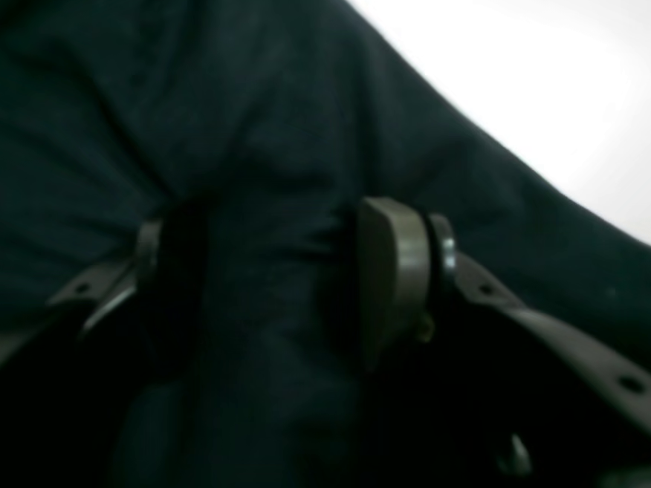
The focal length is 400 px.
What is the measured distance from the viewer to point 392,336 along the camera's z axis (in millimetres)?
87

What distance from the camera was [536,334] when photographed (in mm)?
66

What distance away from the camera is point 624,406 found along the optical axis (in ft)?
0.177

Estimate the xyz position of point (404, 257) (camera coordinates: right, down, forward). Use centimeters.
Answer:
(1.5, 0.3, 8.1)

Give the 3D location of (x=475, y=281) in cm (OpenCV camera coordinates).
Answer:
(3.0, 0.8, 8.6)

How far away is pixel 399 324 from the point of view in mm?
85

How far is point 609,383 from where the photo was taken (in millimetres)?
58

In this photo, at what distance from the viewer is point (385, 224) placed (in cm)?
8.8

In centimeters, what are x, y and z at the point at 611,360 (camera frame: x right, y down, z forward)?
(4.2, 1.7, 6.2)

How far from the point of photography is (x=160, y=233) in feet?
0.273

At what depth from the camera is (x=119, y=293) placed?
0.077 meters

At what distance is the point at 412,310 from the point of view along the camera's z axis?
84 millimetres
